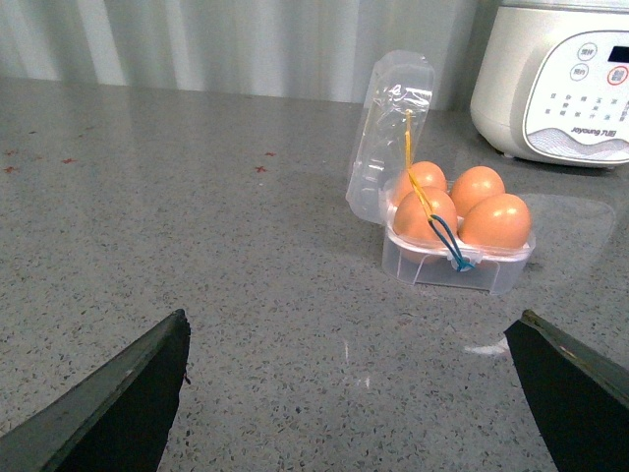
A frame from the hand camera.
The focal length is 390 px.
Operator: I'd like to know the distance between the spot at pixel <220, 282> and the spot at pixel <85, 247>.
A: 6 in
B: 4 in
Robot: B: 4 in
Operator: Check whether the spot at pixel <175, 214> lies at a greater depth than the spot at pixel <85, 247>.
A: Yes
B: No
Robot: A: Yes
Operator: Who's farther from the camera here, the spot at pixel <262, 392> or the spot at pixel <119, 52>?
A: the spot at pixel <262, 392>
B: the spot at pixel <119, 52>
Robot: B: the spot at pixel <119, 52>
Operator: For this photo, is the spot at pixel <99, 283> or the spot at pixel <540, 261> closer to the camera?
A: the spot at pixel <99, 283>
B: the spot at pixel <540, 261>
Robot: A: the spot at pixel <99, 283>
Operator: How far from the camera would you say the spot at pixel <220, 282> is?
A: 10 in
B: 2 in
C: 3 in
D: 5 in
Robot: A: 10 in
